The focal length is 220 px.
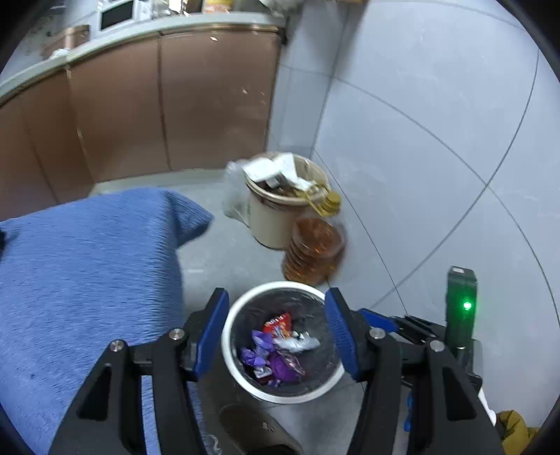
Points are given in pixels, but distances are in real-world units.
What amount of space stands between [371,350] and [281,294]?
38.9 centimetres

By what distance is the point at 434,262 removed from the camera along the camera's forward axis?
31.5 cm

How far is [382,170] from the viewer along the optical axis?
0.437 m

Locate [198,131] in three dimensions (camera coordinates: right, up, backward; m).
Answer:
(-0.334, 0.442, -0.799)

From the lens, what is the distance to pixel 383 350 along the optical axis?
6.3 centimetres

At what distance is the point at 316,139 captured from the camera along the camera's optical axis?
0.746m

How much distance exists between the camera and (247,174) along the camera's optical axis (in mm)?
623

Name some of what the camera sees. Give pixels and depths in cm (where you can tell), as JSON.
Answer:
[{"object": "blue-covered desk", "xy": [88, 266]}, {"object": "oil bottle", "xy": [313, 252], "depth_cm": 57.8}, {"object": "full beige pail", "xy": [277, 217], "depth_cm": 66.3}, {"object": "white-rimmed bin", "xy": [280, 394], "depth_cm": 31.1}]

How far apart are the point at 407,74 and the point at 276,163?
0.502m

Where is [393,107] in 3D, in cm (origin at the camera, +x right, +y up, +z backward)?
(25.5, 27.9, -36.0)

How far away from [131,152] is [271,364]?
0.993 meters

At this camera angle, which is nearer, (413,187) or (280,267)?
(413,187)

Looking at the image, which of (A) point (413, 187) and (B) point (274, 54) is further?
(B) point (274, 54)

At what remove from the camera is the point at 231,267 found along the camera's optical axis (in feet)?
2.454

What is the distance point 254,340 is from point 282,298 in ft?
0.388

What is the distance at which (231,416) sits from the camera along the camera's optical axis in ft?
1.333

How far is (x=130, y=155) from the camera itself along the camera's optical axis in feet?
2.526

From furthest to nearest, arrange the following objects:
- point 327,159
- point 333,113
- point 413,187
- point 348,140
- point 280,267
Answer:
point 280,267 → point 327,159 → point 333,113 → point 348,140 → point 413,187
